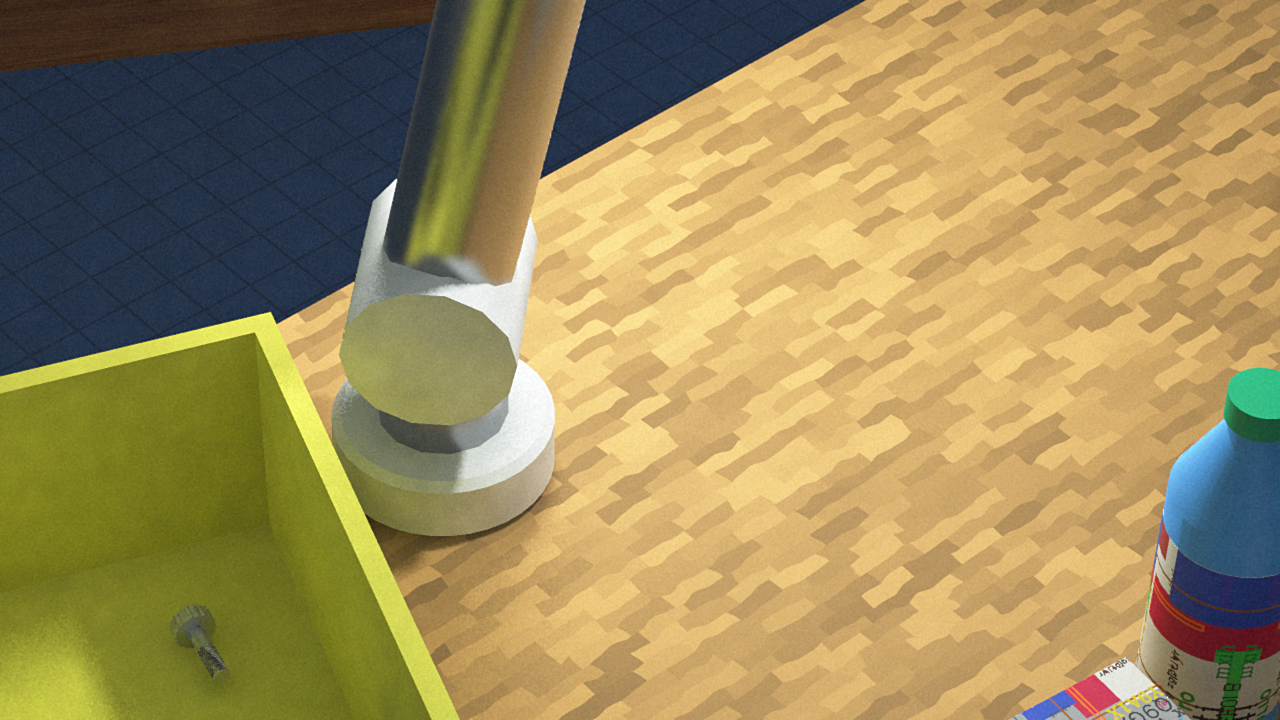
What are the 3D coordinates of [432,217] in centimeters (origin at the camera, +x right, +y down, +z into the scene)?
(-8.8, -6.0, 144.4)

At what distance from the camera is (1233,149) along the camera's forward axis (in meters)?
1.76

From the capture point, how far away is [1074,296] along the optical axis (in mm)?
1675

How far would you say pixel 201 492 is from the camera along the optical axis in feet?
4.97

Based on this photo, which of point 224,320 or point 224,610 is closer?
point 224,610

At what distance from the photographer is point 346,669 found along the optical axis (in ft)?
4.76

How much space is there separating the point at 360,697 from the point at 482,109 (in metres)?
0.25

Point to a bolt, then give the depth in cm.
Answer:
(198, 635), 147.6 cm

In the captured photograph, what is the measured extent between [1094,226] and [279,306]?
4.581 ft

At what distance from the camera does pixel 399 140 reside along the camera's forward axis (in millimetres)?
3173

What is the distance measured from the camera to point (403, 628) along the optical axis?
1.34 m

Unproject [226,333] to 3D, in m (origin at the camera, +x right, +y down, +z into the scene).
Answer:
(-0.177, -0.011, 1.465)

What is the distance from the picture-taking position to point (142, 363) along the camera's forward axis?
1.45m

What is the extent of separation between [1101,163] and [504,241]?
0.42 meters

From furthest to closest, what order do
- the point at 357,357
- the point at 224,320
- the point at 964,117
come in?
1. the point at 224,320
2. the point at 964,117
3. the point at 357,357

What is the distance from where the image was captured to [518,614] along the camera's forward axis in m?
1.51

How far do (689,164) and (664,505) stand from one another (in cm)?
24.6

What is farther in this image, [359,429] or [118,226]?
[118,226]
